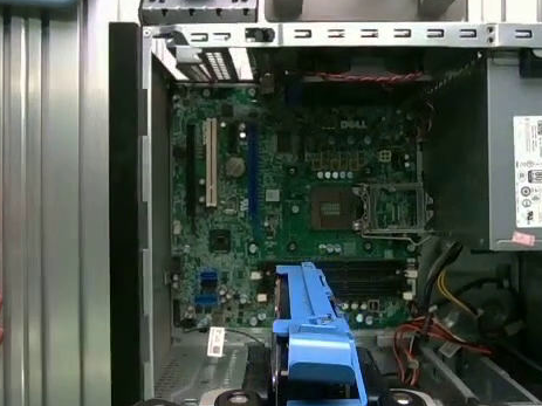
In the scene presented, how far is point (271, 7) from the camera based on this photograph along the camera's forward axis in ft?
1.53

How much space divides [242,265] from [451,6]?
34.1 centimetres

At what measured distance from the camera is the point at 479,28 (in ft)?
0.98

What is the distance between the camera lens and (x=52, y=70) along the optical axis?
1.576 feet

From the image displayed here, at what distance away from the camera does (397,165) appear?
45.7cm

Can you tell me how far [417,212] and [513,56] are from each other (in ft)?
0.59

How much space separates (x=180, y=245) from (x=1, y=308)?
0.669 feet

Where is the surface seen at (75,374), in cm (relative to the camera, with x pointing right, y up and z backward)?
(-20.3, -17.9, -48.9)

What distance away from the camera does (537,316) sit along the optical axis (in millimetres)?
432

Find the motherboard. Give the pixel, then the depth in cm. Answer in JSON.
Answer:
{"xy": [295, 193], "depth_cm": 46.1}

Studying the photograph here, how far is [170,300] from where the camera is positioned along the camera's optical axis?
0.47 meters

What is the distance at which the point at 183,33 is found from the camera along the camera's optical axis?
0.992 ft

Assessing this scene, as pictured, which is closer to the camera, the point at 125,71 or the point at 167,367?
the point at 125,71

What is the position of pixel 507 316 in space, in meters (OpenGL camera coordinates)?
(0.239, -0.115, -0.462)

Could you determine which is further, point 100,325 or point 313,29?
point 100,325

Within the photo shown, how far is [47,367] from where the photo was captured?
489 millimetres

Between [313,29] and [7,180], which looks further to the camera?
[7,180]

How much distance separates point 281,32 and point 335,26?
3.6 cm
